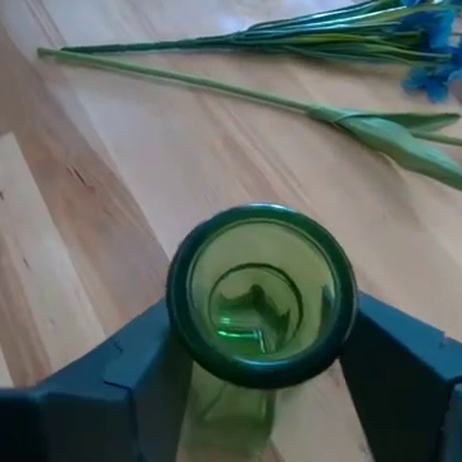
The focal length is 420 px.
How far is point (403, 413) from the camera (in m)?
0.07
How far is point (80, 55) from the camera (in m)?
0.28
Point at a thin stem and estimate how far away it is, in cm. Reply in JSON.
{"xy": [91, 59], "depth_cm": 27.7}
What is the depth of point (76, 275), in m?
0.21
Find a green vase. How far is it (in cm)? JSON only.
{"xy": [261, 294], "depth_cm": 11.2}
